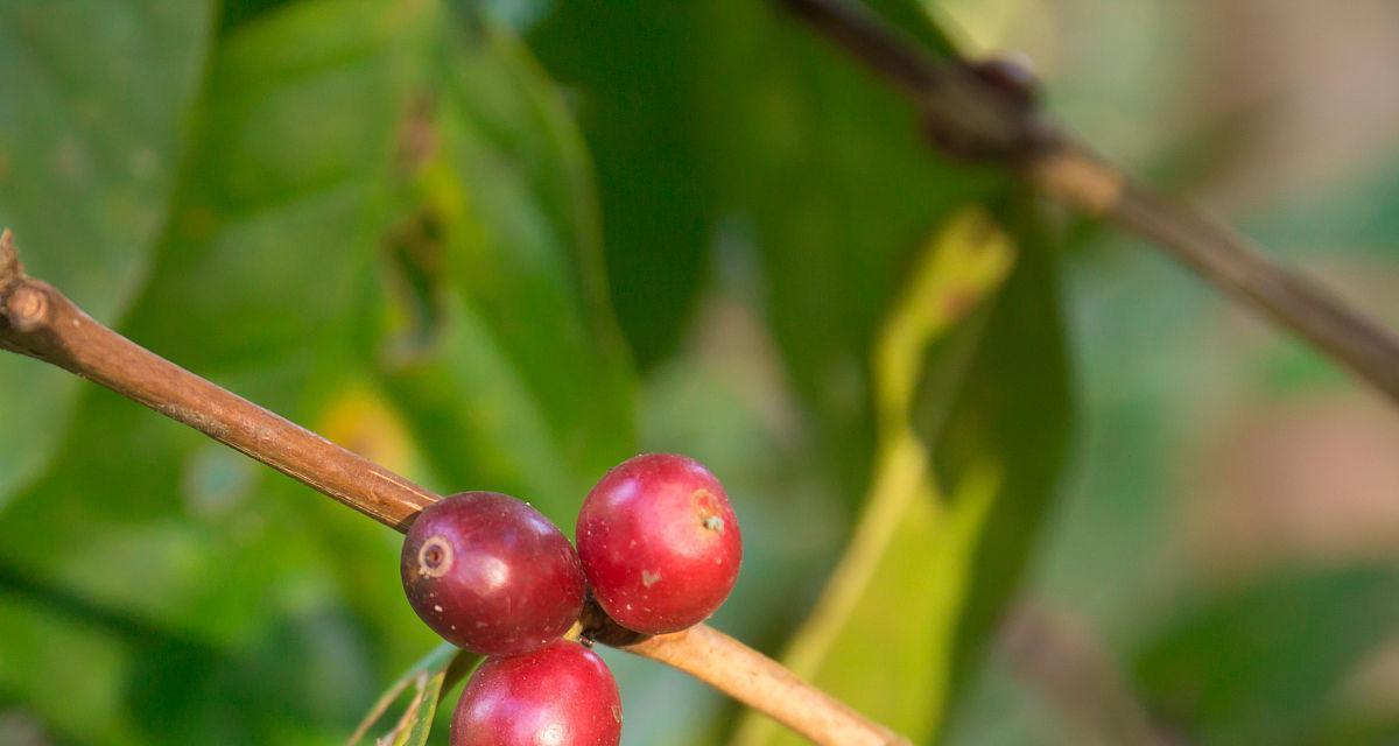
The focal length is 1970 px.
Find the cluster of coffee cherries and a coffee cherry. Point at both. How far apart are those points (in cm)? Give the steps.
Cluster of coffee cherries: at (548, 588), depth ≈ 15.5 cm
Coffee cherry: at (491, 574), depth ≈ 15.2 cm
Gap across the image ≈ 0.4 cm
Depth gap = 15.5 - 15.2 = 0.3 cm
Total distance = √(gap across the image² + depth gap²) = √(0.4² + 0.3²) = 0.5 cm
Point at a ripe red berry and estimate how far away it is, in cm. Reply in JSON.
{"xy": [659, 543], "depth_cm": 15.7}
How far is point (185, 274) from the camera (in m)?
0.23
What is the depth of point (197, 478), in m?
0.23
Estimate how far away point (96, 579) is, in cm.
22.0
